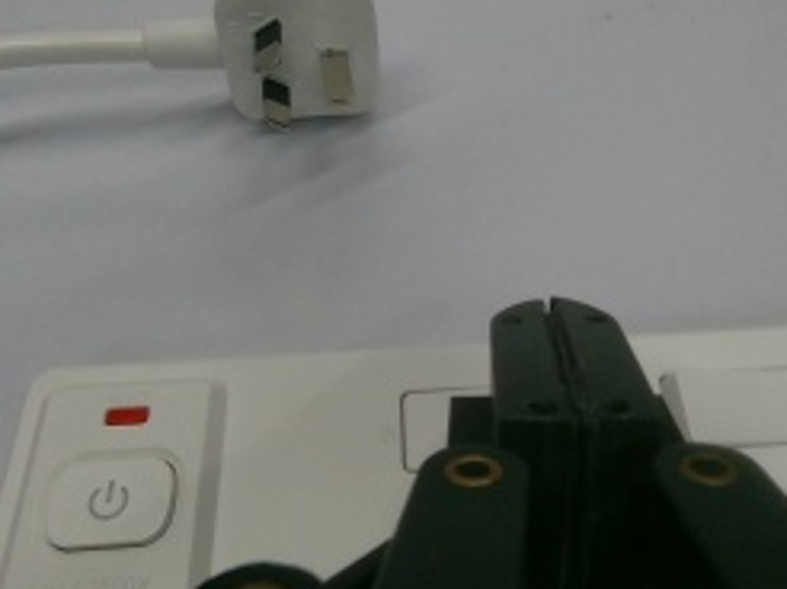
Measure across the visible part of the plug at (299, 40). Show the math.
True size ≈ 3.6 cm
Edges: (219, 40), (375, 40)
Size in pixels = 375 − 219 = 156 px
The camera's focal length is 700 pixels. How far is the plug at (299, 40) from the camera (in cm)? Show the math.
Distance = focal length × true size / size in pixels = 700 × 3.6 / 156 = 16.2 cm
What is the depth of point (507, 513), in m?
0.064
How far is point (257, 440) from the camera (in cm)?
11.2
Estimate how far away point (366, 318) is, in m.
0.153
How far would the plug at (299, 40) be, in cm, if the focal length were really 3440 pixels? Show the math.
Distance = focal length × true size / size in pixels = 3440 × 3.6 / 156 = 79.4 cm
